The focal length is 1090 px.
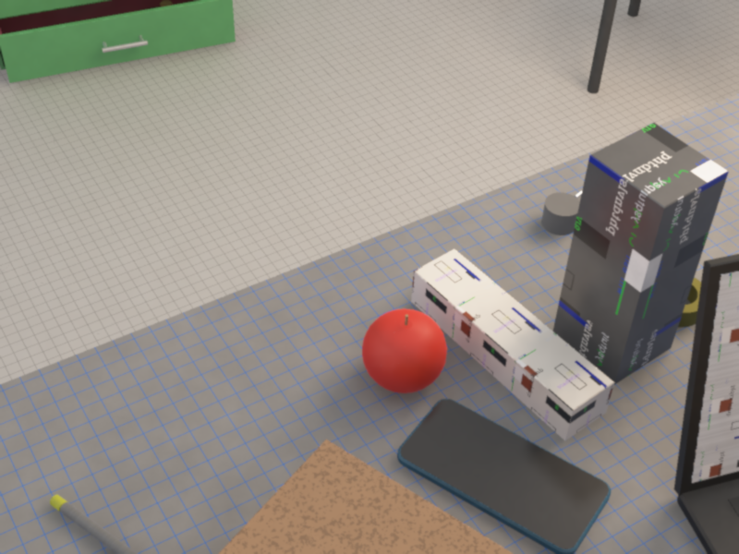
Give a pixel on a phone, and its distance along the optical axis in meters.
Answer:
(505,475), 0.835 meters

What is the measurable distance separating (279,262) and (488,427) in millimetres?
1331

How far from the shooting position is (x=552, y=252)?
1.03 meters

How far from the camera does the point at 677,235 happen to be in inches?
32.11

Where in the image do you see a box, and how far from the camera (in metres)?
(636, 248), 0.817 metres

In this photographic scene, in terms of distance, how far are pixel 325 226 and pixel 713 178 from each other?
1.48 meters

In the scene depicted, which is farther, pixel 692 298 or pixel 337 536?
pixel 692 298

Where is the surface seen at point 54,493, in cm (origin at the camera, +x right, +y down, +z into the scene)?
(-23.8, 16.3, 82.4)

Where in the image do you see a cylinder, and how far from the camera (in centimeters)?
(560, 213), 102.8 centimeters

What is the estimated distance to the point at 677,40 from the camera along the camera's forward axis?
9.091 ft

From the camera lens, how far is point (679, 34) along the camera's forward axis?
2.79 metres

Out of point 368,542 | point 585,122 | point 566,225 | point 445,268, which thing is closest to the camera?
point 368,542

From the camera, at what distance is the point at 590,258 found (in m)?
0.87

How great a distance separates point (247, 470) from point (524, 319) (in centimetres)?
25.9

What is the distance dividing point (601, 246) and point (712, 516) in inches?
8.55

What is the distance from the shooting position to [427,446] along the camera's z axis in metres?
0.85

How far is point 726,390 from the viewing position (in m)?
0.78

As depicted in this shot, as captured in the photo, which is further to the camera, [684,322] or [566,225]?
[566,225]

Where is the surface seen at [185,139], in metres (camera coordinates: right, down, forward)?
(-0.410, -0.305, 2.434)

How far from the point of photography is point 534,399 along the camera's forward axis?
0.88 m
